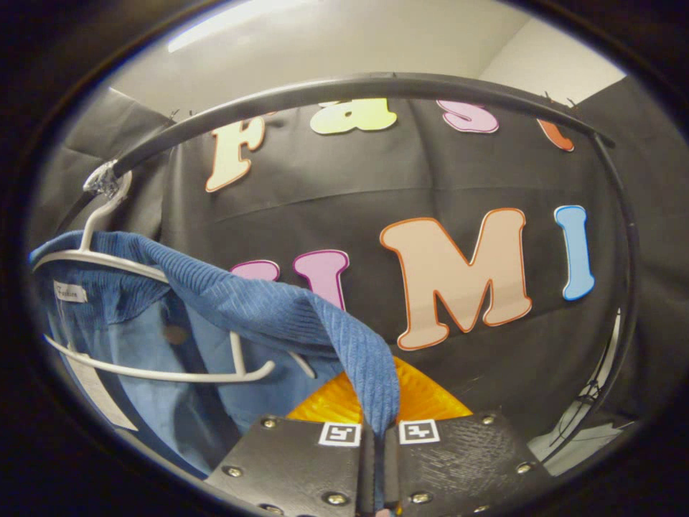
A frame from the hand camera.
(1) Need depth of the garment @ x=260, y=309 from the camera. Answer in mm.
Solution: 148 millimetres
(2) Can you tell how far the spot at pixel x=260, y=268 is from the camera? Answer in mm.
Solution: 495 millimetres
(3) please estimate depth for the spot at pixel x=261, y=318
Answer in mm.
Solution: 149 millimetres
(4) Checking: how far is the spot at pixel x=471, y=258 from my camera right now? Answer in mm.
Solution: 423 millimetres
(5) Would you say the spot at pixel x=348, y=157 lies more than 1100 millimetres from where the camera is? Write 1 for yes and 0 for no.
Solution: 0
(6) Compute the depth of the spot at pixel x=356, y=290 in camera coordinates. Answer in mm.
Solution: 453 millimetres
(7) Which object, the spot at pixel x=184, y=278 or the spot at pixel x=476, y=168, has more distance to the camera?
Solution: the spot at pixel x=476, y=168
